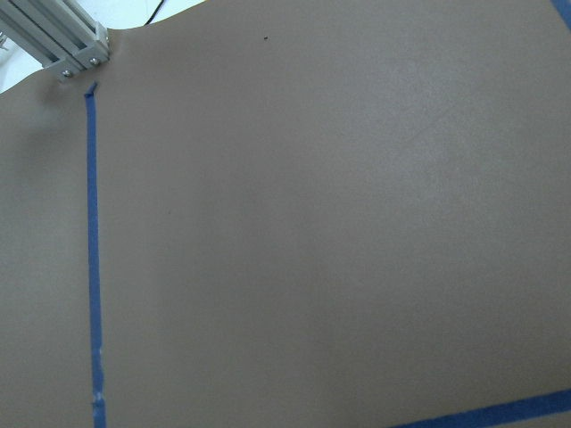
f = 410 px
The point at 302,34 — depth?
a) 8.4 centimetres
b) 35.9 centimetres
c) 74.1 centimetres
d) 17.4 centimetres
b
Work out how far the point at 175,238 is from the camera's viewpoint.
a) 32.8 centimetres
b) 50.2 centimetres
a
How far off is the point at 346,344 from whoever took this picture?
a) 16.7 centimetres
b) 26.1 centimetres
b
